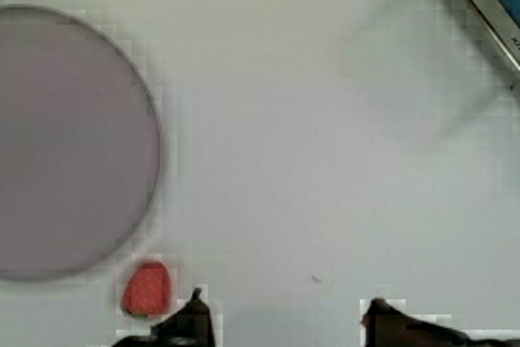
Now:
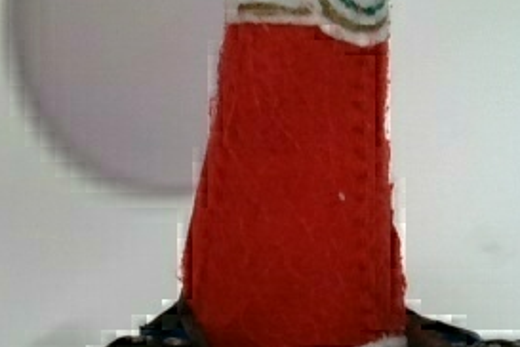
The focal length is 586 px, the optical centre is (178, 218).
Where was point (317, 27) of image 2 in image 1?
out of view
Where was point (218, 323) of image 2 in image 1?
moved
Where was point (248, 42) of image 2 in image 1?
out of view
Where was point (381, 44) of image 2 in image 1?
out of view
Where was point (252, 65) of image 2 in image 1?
out of view
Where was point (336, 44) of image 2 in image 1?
out of view
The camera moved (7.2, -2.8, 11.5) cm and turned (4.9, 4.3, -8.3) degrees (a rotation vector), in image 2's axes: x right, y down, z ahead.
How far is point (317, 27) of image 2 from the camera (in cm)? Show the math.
Same point in image 1: out of view, so can't triangulate
Depth by eye ≈ 13.2 cm
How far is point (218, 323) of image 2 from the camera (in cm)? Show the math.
Same point in image 1: it moved, so can't triangulate
Depth by eye ≈ 13.6 cm
